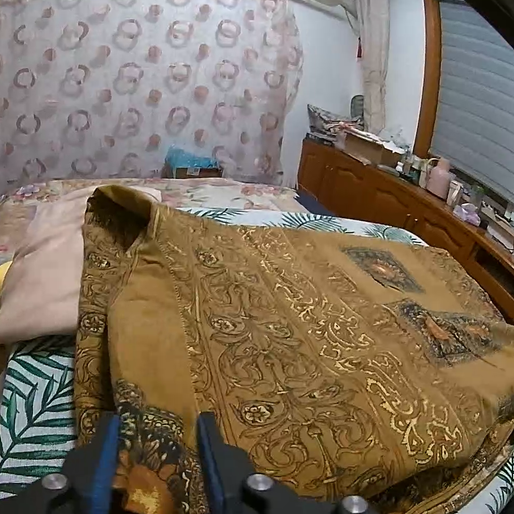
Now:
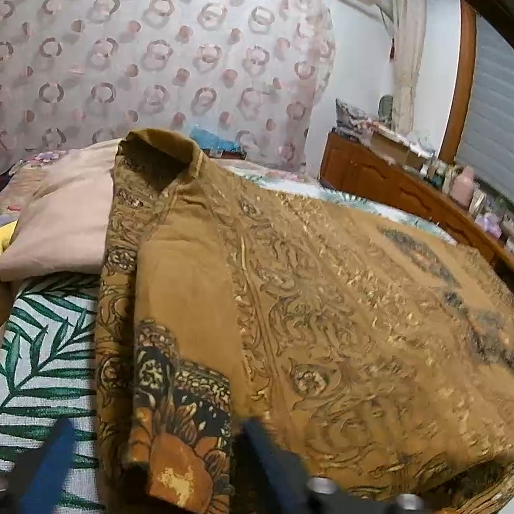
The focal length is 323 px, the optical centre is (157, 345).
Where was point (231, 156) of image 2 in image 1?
[208, 173]
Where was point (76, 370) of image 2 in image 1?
[63, 420]
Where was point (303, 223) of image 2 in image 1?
[261, 257]
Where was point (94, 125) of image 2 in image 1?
[72, 153]
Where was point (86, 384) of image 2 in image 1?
[71, 431]
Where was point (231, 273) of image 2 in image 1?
[185, 326]
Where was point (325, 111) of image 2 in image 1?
[297, 117]
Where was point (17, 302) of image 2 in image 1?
[10, 363]
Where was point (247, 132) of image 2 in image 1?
[222, 147]
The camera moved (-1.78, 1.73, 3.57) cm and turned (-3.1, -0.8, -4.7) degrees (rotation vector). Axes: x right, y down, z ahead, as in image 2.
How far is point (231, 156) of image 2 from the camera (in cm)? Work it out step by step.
In image 1: (208, 173)
Lens distortion: too large to triangulate
Depth ≈ 159.1 cm
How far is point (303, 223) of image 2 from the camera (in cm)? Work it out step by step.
In image 1: (261, 257)
Lens distortion: too large to triangulate
Depth ≈ 25.2 cm
